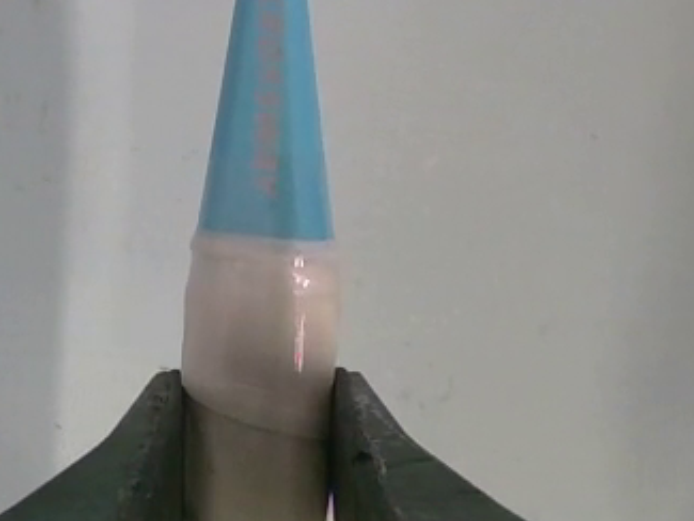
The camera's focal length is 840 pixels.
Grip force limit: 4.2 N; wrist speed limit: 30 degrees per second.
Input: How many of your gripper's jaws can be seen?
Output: Two jaws can be seen.
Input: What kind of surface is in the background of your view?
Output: A plain, light-grey surface
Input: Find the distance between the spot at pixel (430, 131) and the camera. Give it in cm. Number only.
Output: 24.7
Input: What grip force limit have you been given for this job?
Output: The grip force limit is 4.2 N.
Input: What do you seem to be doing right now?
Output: I seem to be gripping an object between my two jaws and holding it over a plain surface.
